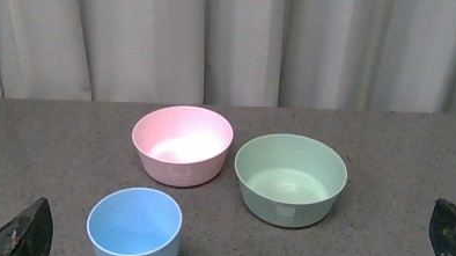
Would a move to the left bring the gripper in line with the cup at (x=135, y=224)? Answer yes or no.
Yes.
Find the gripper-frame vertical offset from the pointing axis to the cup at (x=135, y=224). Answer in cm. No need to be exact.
Down: 23cm.
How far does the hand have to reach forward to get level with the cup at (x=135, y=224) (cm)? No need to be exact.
23cm.
